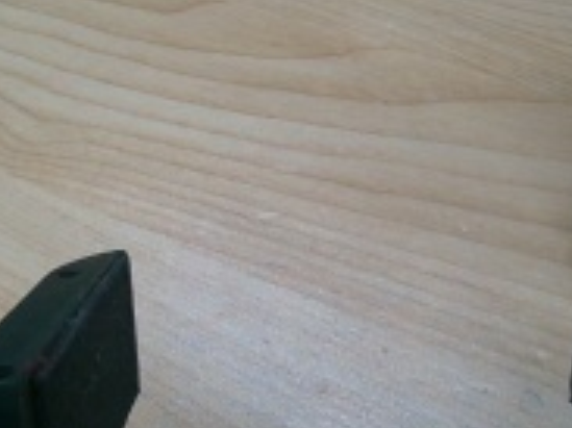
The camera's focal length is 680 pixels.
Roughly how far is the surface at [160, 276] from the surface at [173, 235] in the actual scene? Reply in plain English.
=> A string stretched from the surface at [160, 276] to the surface at [173, 235] would measure 1.1 centimetres.
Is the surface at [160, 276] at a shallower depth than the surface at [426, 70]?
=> Yes.
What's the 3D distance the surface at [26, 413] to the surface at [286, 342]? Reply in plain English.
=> Measured point to point, the surface at [26, 413] and the surface at [286, 342] are 7.0 centimetres apart.
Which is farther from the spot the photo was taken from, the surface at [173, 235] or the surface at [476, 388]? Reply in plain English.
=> For the surface at [173, 235] versus the surface at [476, 388], the deeper object is the surface at [173, 235].
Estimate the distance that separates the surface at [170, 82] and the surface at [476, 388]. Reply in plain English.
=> Straight-line distance, the surface at [170, 82] to the surface at [476, 388]: 11.3 centimetres.
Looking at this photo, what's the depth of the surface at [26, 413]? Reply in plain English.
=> In camera coordinates, the surface at [26, 413] has a depth of 6.4 centimetres.
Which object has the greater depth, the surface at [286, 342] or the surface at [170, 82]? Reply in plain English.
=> Of the surface at [286, 342] and the surface at [170, 82], the more distant from the viewpoint is the surface at [170, 82].
